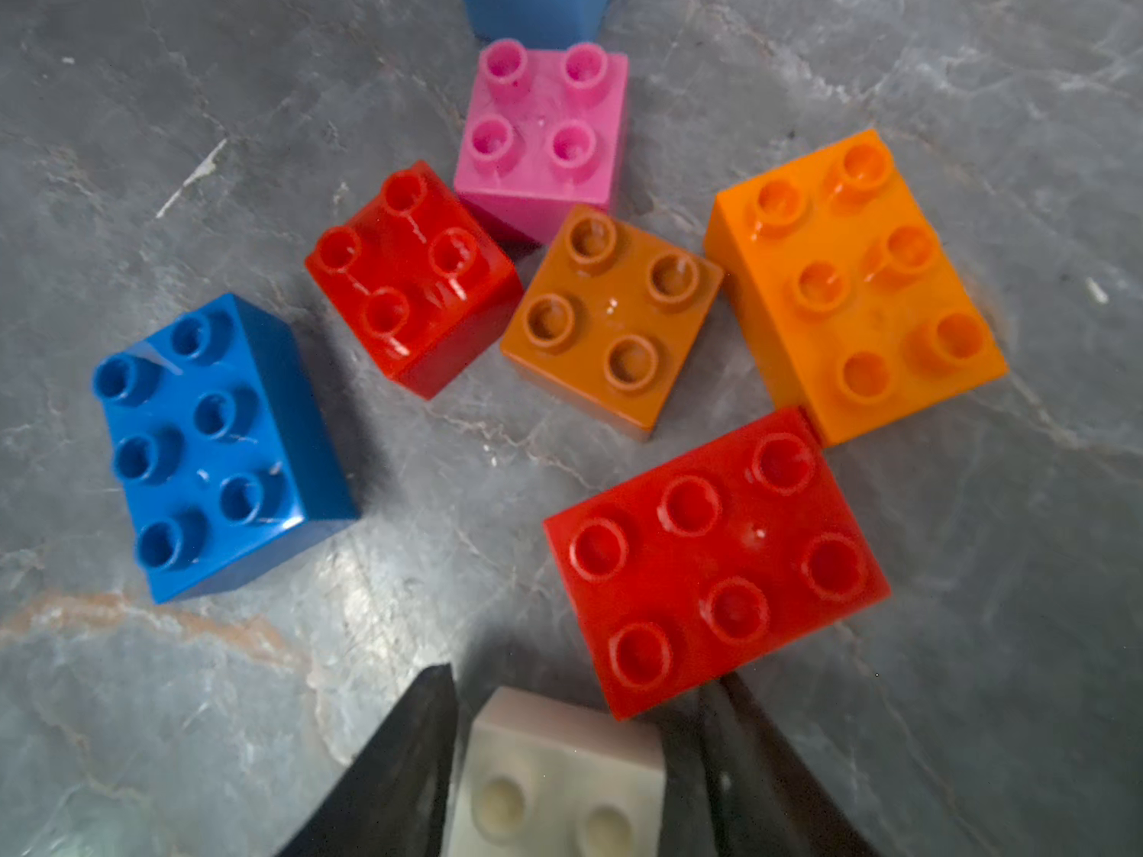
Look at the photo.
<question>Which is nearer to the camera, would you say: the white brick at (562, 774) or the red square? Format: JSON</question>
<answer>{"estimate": "white brick"}</answer>
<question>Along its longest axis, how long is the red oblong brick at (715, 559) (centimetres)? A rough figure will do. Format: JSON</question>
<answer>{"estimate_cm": 5}</answer>
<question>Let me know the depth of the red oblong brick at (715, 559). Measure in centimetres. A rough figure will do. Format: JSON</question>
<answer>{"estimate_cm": 8}</answer>
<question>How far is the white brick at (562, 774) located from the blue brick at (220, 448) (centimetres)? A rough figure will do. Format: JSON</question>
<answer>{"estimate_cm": 8}</answer>
